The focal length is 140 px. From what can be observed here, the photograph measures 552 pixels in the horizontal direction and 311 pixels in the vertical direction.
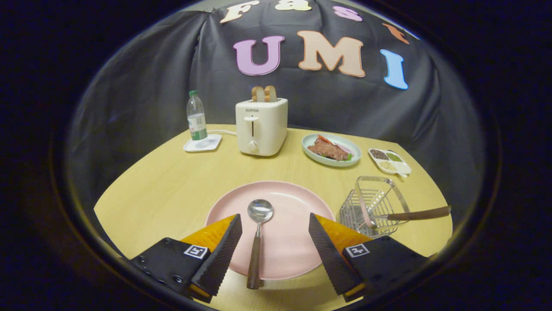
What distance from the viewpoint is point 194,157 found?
416mm

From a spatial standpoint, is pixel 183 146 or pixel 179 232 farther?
pixel 183 146

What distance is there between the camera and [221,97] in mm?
706

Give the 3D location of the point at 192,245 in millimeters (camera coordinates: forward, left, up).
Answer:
(64, 58, -65)

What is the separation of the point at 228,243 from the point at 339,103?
0.732m

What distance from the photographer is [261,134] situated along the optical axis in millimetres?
373

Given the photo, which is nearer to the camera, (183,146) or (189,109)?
(189,109)

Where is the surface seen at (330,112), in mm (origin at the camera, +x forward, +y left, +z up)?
(640, -264, 280)

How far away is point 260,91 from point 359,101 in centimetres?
49.5

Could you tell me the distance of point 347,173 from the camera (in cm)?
36.0

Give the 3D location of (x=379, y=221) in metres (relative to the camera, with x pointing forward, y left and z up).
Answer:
(0.208, -0.207, -0.143)

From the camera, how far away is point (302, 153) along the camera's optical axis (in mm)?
446

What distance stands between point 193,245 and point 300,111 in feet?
2.384

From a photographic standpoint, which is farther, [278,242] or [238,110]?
[238,110]

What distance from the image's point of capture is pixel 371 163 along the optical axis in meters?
0.396

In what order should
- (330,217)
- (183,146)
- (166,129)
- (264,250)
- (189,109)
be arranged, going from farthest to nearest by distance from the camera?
1. (166,129)
2. (183,146)
3. (189,109)
4. (330,217)
5. (264,250)

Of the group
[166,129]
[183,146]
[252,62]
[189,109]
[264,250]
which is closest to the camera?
[264,250]

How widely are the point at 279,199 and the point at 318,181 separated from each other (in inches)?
4.75

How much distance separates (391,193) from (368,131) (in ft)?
1.590

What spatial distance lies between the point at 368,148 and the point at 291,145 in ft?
1.066

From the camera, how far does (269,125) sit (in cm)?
36.0

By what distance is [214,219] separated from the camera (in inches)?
7.90

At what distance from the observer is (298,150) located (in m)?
0.463
